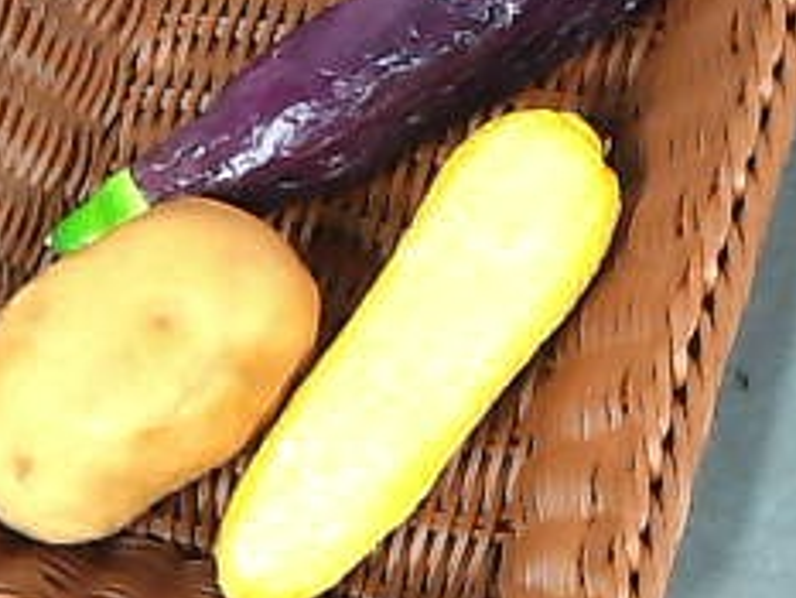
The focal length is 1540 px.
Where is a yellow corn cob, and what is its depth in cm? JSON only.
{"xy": [421, 350], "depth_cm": 34.6}
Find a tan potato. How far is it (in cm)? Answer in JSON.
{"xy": [134, 363], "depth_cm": 33.8}
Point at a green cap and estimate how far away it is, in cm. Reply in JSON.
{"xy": [100, 213], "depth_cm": 37.7}
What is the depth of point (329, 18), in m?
0.37
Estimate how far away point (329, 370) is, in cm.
35.0
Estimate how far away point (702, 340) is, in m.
0.33
